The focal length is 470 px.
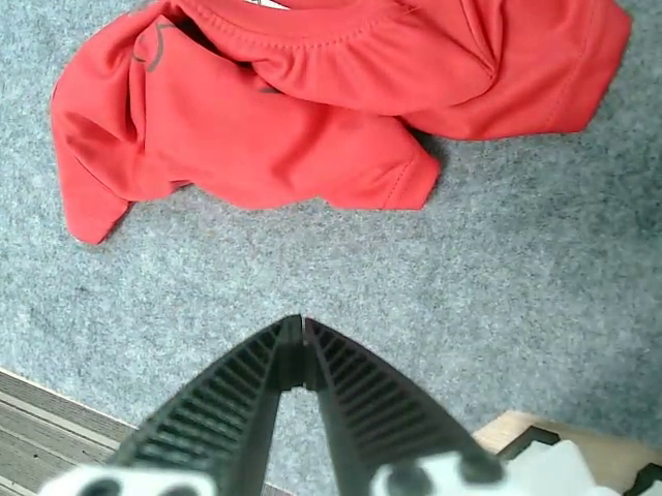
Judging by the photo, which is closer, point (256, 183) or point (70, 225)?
point (256, 183)

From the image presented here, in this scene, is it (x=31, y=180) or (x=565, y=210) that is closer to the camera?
(x=565, y=210)

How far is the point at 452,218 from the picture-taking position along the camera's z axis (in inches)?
9.10

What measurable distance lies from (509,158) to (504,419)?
127 millimetres

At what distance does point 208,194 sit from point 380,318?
0.393 ft

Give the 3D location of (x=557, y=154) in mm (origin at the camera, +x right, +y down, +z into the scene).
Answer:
(106, -44, 217)

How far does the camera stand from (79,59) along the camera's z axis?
0.226m

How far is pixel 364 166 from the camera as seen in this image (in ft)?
0.700

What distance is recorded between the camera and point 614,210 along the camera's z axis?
213 millimetres

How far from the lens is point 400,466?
76mm

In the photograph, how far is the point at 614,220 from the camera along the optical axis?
21.3 cm

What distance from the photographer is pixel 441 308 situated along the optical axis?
9.29 inches

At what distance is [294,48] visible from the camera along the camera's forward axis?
0.662 ft

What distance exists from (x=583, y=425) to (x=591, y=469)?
2.2cm

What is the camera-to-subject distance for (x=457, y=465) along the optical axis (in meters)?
0.076

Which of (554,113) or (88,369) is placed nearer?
(554,113)

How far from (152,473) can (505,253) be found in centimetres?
19.3

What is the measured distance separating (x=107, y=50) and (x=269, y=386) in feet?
0.622

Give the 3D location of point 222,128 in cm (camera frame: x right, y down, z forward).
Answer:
(-4.8, -5.5, 21.3)

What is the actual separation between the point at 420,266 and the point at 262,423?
15.5cm

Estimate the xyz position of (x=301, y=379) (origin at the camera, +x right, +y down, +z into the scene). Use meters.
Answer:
(-0.007, 0.034, 0.122)
